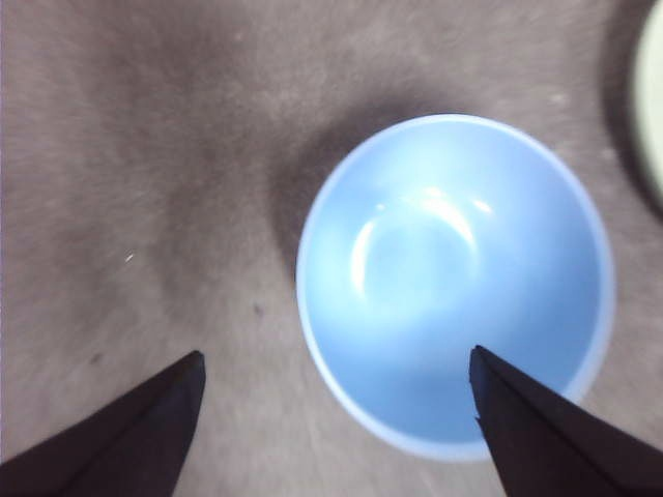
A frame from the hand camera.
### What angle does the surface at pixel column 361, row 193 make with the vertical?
32 deg.

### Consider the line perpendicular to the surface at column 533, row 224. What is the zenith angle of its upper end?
51 deg.

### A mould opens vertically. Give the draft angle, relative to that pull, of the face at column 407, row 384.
35 deg.

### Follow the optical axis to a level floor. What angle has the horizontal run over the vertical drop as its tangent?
11 deg.

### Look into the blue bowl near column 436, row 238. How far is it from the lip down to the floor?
4.8 cm.

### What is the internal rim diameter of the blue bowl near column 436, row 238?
13.2 cm.

